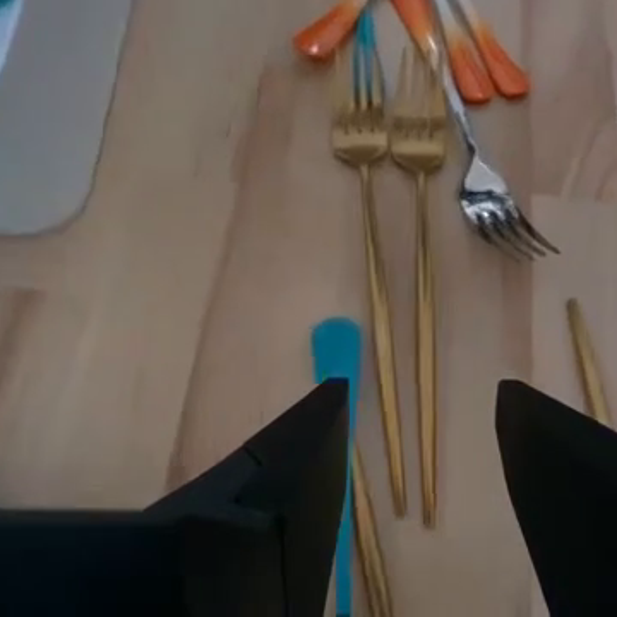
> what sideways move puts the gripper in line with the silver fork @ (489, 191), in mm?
Laterally, the silver fork @ (489, 191) lies away from the gripper tips by 40 mm right.
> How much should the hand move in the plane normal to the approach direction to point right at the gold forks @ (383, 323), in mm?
Aligning the claw with the gold forks @ (383, 323) in the end effector's frame takes 10 mm left and 29 mm down.
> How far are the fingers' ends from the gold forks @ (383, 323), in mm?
Straight-line range from the fingertips to the gold forks @ (383, 323): 126 mm.
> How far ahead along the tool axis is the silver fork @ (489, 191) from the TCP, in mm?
Looking down the gripper's axis, the fingertips are behind the silver fork @ (489, 191) by 171 mm.
